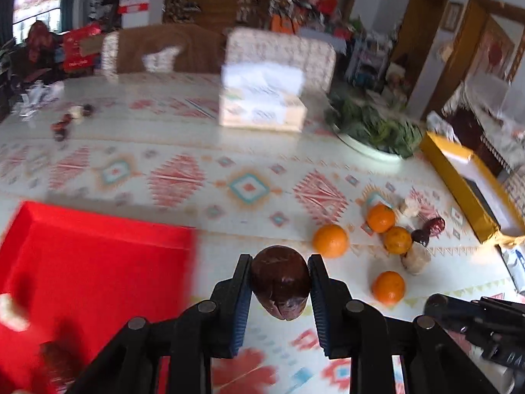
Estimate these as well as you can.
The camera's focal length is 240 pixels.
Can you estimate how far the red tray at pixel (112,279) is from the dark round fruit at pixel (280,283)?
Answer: 169 millimetres
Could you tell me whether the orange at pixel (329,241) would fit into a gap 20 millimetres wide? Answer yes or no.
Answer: no
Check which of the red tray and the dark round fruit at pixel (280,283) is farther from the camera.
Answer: the red tray
